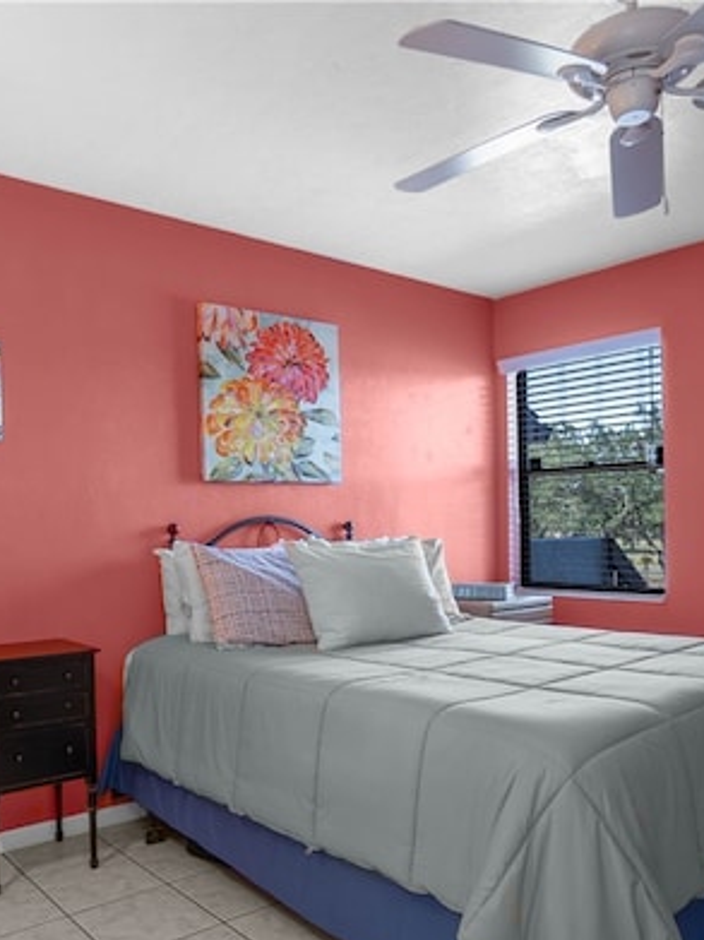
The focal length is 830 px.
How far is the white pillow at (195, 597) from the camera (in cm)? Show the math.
Edges: (185, 541), (198, 642)
True size ≈ 38.9 cm
Apparent size = √((198 − 185)² + (642 − 541)²) = 102 px
Depth = focal length × true size ÷ apparent size = 830 × 38.9 ÷ 102 = 316.5 cm
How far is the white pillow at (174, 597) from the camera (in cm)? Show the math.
Edges: (167, 548), (178, 635)
True size ≈ 35.4 cm
Apparent size = √((178 − 167)² + (635 − 548)²) = 88 px
Depth = focal length × true size ÷ apparent size = 830 × 35.4 ÷ 88 = 333.9 cm
